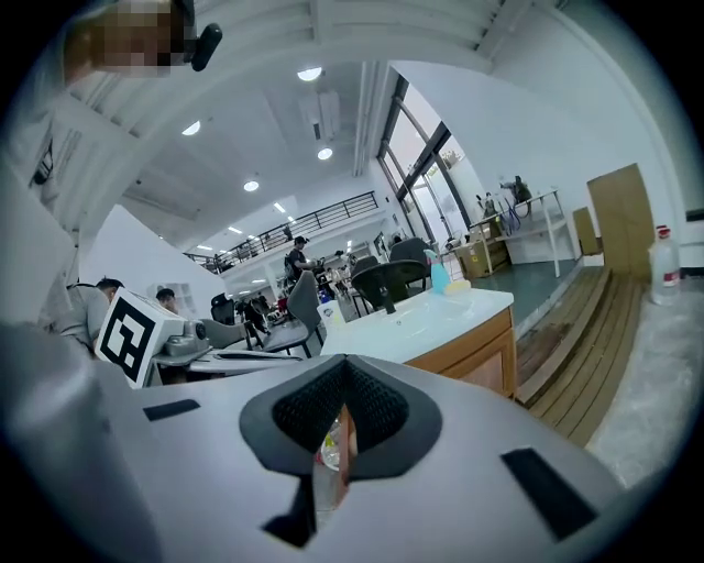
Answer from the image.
**Which is nearest the camera out of the spot at pixel x=315, y=151 and the spot at pixel x=275, y=133?**
The spot at pixel x=275, y=133

**i need the depth for the spot at pixel x=267, y=175
I need it in metres.**
5.0 m

**Estimate how far from the lens the spot at pixel x=287, y=158 is. I need it in metres.**
4.7 m

**Can you tell how far the spot at pixel x=394, y=177 is from the camera in metres?**
5.0 m

**What's the camera depth reading for the spot at pixel x=391, y=208 in metres?**
5.5 m

**Estimate the distance between the camera and the spot at pixel x=282, y=214. I need it in metres.**
6.0 m

**What's the length of the vector from the spot at pixel x=391, y=208 to the spot at pixel x=287, y=158 in metres?**
3.9 m

